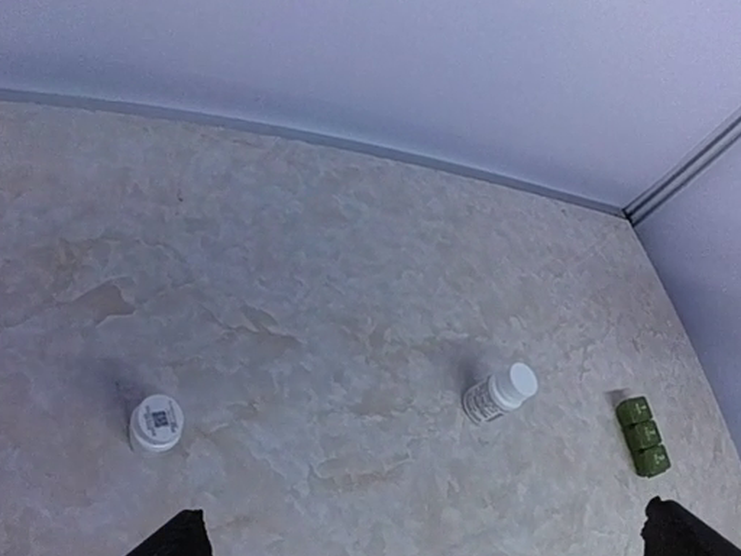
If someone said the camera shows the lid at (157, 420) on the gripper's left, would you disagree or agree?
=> agree
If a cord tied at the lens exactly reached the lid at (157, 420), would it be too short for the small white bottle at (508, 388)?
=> yes
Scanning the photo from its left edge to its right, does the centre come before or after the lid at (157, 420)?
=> after
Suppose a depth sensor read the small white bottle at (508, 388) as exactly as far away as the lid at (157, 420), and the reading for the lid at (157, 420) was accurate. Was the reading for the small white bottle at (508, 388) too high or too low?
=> too low
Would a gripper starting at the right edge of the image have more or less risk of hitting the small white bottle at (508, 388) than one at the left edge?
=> more
